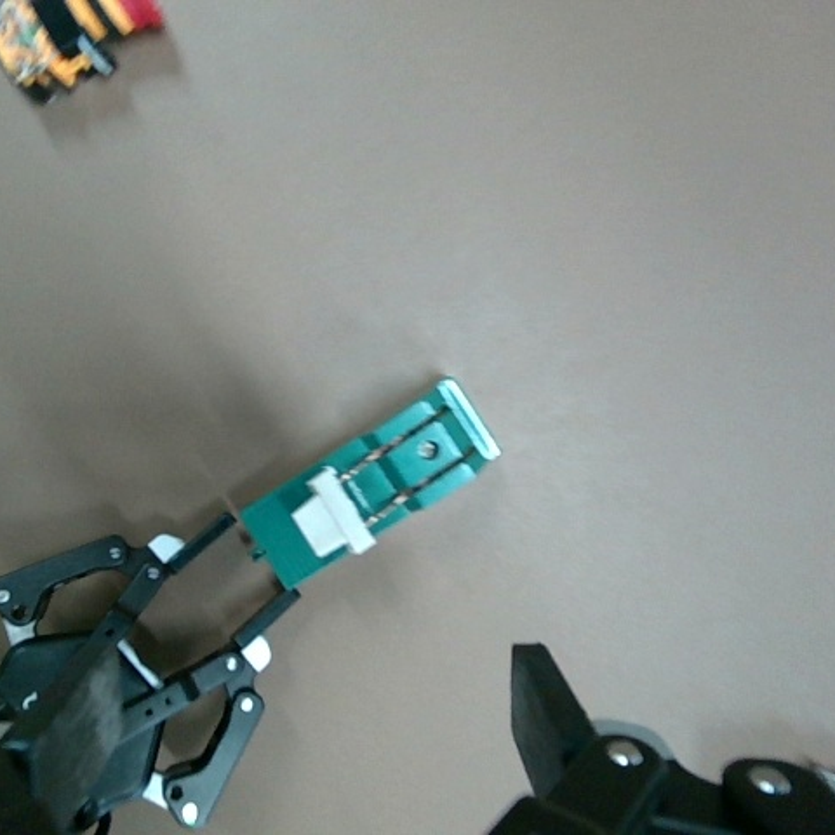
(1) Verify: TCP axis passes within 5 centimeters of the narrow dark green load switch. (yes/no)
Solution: Yes.
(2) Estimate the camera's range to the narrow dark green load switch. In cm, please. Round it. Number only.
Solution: 29
